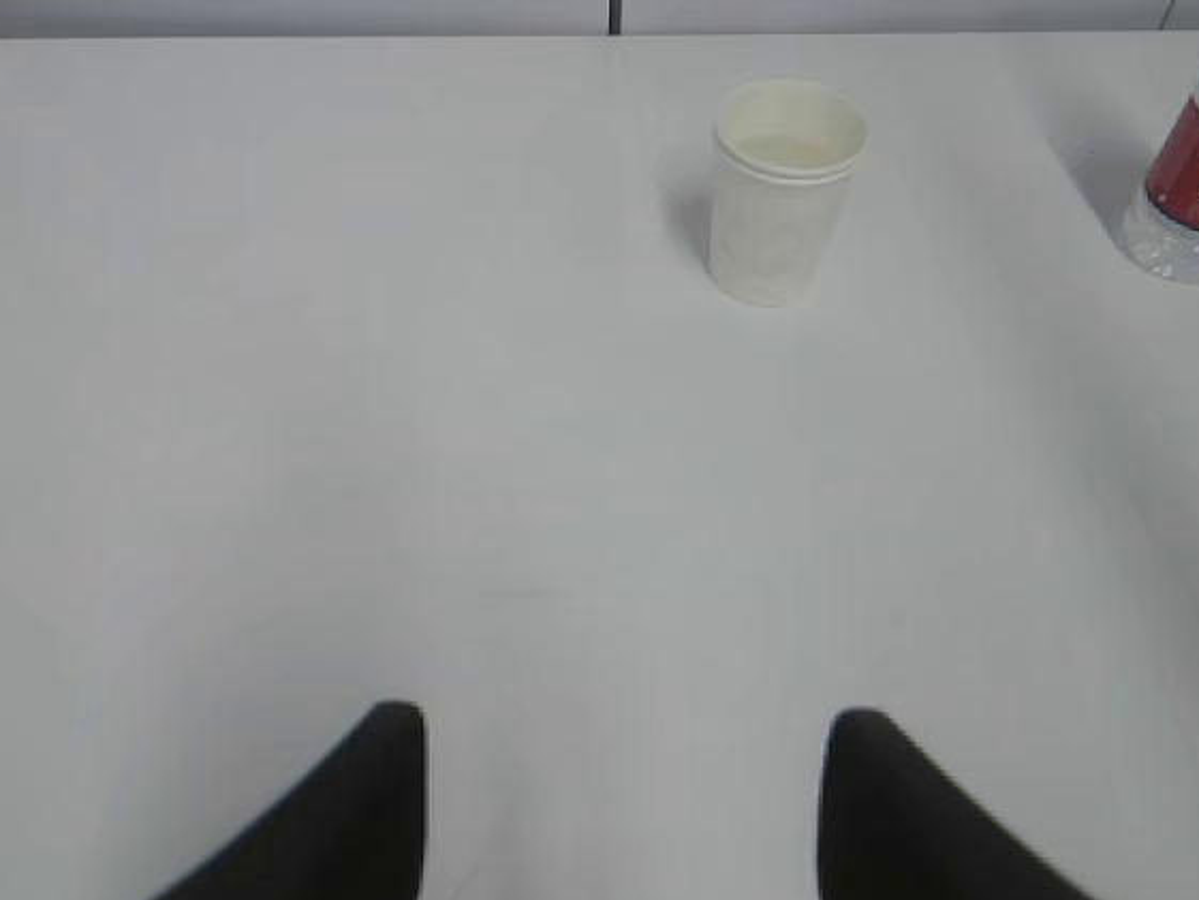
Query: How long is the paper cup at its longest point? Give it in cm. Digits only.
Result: 10.4
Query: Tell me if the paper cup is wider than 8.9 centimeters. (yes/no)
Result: No.
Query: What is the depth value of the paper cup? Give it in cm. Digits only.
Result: 50.4
